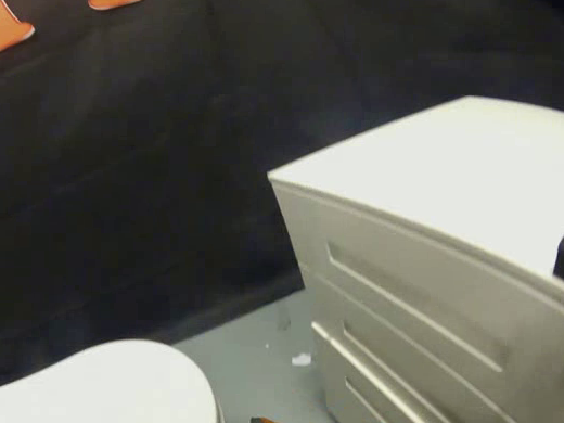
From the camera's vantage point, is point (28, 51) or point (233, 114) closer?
point (28, 51)

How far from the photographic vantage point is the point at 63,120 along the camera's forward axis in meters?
0.789

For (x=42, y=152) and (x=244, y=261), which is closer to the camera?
(x=42, y=152)

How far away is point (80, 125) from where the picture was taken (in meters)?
0.816

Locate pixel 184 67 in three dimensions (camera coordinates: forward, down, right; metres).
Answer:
(0.899, -0.470, -0.225)

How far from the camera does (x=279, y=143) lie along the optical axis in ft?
3.618

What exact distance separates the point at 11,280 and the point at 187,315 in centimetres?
64.1

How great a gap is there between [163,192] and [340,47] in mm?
821

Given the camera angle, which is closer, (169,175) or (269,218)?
(169,175)

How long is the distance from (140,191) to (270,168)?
0.406 meters

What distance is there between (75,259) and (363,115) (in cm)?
110.7

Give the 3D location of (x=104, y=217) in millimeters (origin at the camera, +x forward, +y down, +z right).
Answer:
(930, 5, -500)

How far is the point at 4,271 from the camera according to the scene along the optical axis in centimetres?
82.9

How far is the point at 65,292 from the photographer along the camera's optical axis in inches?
37.44

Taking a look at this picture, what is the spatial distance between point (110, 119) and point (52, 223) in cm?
38.3

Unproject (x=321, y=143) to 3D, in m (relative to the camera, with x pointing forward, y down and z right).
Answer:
(1.170, -0.259, 0.141)

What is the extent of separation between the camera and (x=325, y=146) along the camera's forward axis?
3.872ft

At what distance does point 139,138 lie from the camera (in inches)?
35.58

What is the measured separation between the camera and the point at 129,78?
0.840 meters

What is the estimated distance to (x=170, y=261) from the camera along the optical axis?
3.557 feet

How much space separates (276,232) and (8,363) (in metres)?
1.185
